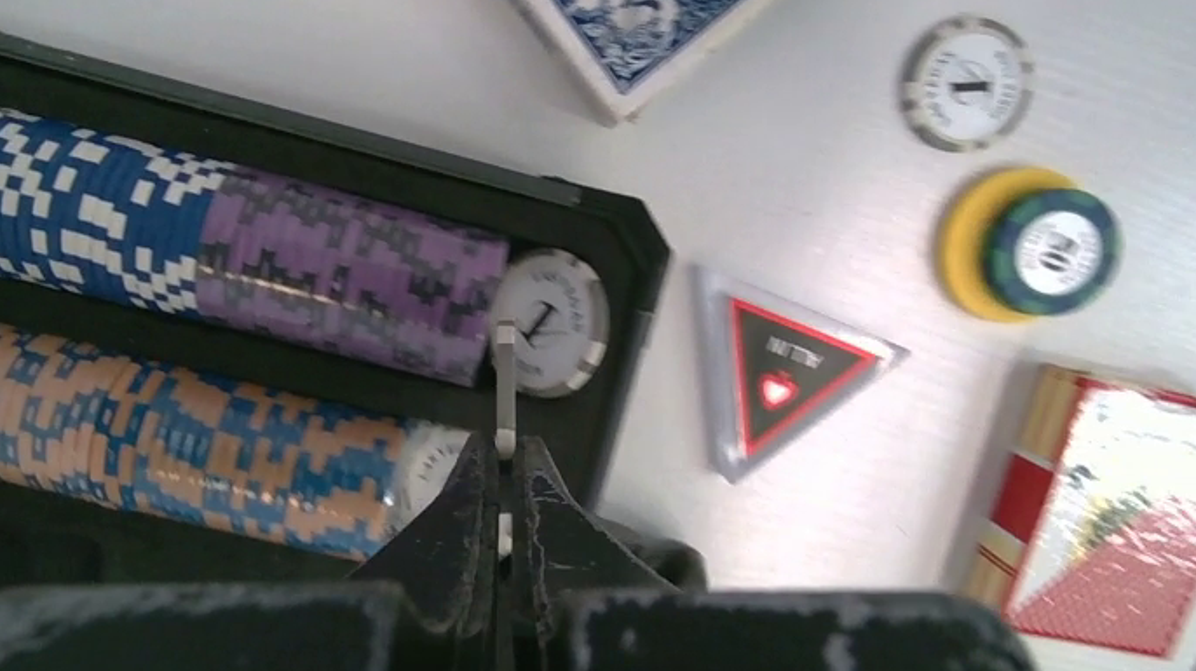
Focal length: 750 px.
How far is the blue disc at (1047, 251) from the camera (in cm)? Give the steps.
True size ~ 4.3 cm
Edge pixels: (985, 251), (1120, 251)
Apparent size = 1120 - 985 = 135 px
Distance from the camera = focal length * true size / apparent size = 750 * 4.3 / 135 = 23.9 cm
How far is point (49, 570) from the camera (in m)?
0.211
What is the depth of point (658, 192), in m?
0.237
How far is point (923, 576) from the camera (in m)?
0.268
